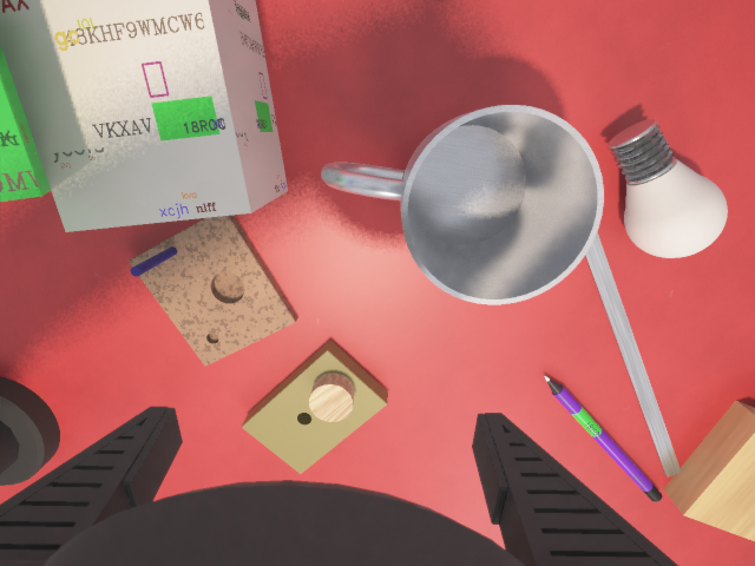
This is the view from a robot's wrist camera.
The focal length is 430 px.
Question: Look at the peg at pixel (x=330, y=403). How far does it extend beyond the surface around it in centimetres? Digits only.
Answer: 1.5

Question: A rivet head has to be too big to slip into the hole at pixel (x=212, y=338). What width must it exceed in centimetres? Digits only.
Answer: 0.9

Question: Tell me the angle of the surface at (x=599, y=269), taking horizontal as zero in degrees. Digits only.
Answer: 1

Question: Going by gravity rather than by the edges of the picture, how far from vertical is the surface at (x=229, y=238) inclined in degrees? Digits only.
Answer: 90

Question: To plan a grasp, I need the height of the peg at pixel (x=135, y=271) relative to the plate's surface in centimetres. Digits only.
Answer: 4.4

